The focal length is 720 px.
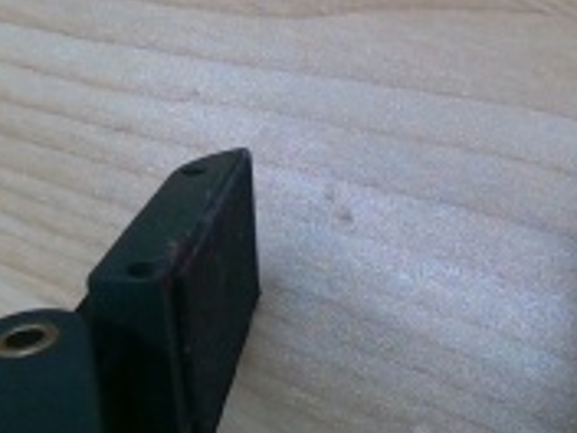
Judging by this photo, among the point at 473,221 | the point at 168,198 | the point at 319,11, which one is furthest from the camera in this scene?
the point at 319,11

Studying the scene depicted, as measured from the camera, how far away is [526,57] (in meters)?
0.127

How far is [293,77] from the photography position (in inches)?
5.14

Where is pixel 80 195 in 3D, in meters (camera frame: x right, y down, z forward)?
(-0.034, -0.004, 0.124)

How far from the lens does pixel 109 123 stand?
13.0 centimetres

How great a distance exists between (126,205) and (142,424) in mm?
56

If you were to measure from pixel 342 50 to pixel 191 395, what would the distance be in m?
0.078

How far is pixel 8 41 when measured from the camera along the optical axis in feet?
0.460

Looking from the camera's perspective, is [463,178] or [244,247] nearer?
[244,247]

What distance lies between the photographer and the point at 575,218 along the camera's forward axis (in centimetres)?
11.3

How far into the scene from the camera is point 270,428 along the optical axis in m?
0.106

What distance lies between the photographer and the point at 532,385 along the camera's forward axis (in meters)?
0.103

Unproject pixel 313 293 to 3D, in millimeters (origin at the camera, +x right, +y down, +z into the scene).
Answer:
(4, 12, 113)

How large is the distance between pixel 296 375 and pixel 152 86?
5.9 cm

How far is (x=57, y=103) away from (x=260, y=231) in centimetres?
4.5

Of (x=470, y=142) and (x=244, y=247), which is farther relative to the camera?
(x=470, y=142)

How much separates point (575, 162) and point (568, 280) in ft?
0.071

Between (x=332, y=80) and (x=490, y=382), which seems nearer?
(x=490, y=382)

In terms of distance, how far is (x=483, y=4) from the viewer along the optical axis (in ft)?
0.437

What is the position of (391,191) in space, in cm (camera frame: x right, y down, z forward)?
(1.8, -0.4, 11.9)

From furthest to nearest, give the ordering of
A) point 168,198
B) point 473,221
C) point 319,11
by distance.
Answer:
point 319,11
point 473,221
point 168,198

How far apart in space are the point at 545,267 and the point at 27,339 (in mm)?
77

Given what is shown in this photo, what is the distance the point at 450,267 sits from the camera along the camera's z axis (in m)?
0.112
